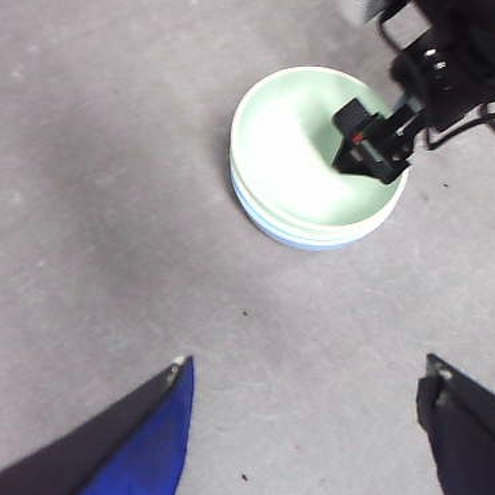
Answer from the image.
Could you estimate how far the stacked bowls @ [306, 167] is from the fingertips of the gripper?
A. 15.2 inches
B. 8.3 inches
A.
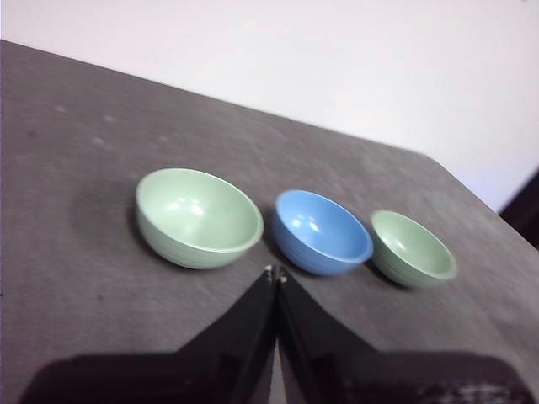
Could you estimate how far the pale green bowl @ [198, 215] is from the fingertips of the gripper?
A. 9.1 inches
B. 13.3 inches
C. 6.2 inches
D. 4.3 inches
B.
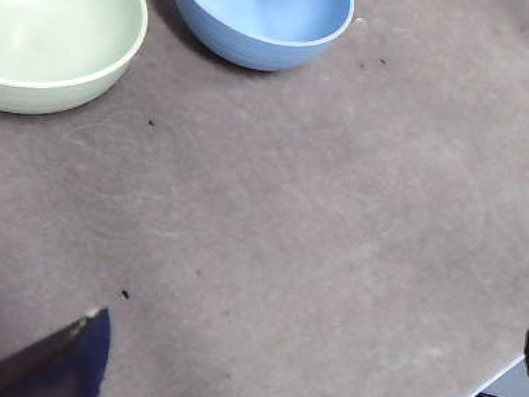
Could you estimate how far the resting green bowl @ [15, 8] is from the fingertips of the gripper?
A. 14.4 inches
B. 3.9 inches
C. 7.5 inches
A.
